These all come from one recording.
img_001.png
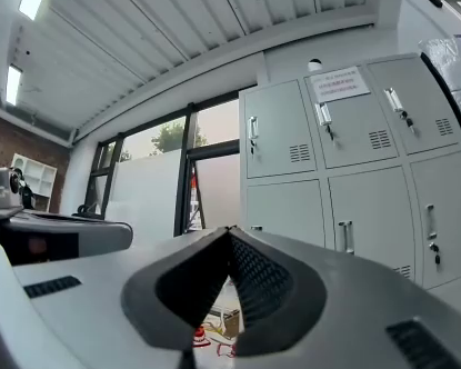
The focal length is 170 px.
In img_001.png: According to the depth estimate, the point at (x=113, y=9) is 83 centimeters from the camera.
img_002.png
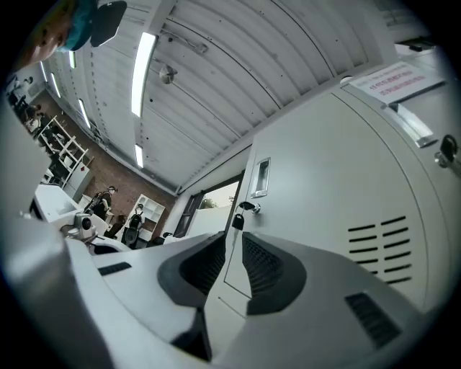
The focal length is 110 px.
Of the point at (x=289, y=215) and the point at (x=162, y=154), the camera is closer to the point at (x=289, y=215).
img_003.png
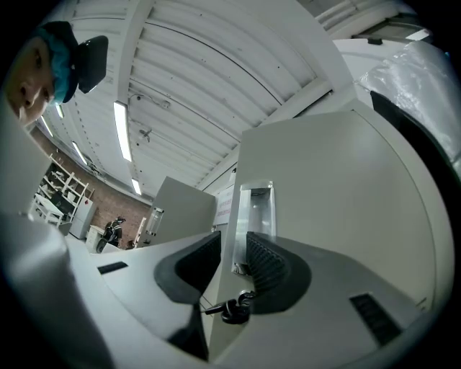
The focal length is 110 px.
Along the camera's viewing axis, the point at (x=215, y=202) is 52 centimeters out.
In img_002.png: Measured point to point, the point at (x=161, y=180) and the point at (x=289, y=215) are 488 centimeters apart.
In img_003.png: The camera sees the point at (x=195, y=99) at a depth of 109 centimeters.
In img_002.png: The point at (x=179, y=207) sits 354 centimeters from the camera.
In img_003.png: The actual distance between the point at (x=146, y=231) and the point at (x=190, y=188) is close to 26 centimeters.
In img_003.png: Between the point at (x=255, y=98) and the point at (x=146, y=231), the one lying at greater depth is the point at (x=255, y=98).
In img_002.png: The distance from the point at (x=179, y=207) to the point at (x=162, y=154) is 192 centimeters.
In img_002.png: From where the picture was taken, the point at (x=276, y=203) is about 18 centimeters away.
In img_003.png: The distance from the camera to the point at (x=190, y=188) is 50 centimeters.
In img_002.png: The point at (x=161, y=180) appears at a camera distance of 398 centimeters.
